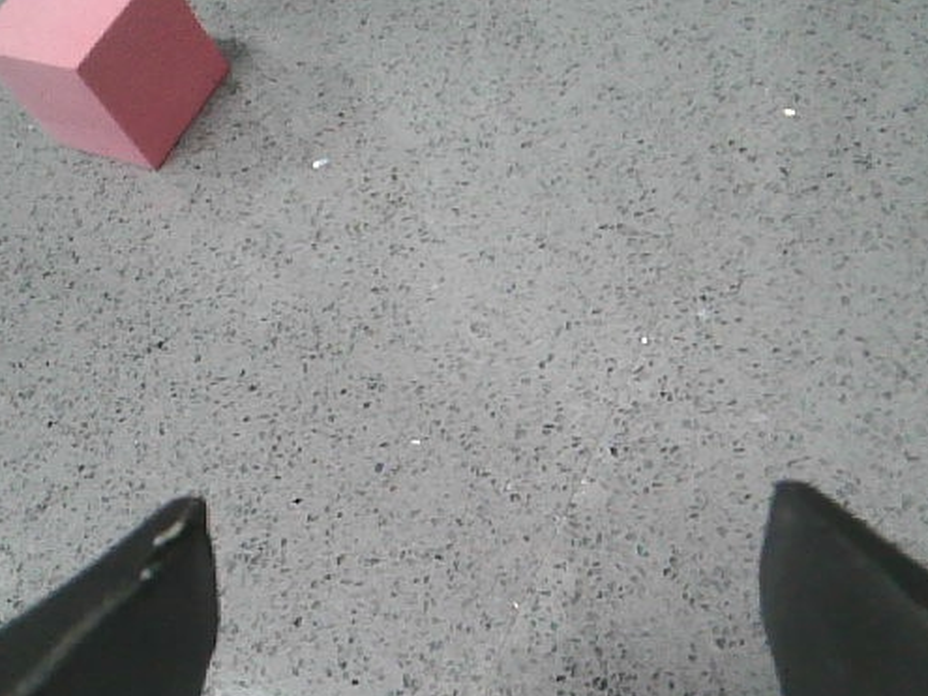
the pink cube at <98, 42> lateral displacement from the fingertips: 14.9 cm left
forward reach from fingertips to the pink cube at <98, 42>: 26.0 cm
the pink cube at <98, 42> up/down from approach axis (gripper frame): 4.2 cm up
